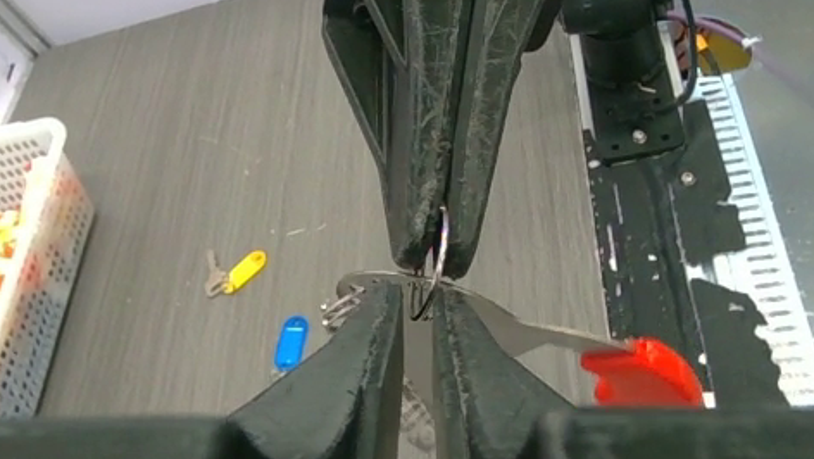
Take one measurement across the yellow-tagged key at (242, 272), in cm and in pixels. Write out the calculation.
Real size: about 4.9 cm
Edge pixels: (223, 290), (264, 253)
Apparent size = sqrt((264 - 223)^2 + (290 - 253)^2) = 55 px
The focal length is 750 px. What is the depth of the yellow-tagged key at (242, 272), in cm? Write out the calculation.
Distance = focal length * real size / apparent size = 750 * 4.9 / 55 = 66.8 cm
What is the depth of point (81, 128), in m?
0.883
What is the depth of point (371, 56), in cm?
18.5
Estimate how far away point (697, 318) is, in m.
0.515
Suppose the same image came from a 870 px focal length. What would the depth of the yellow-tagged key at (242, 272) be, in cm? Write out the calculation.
Distance = focal length * real size / apparent size = 870 * 4.9 / 55 = 77.5 cm
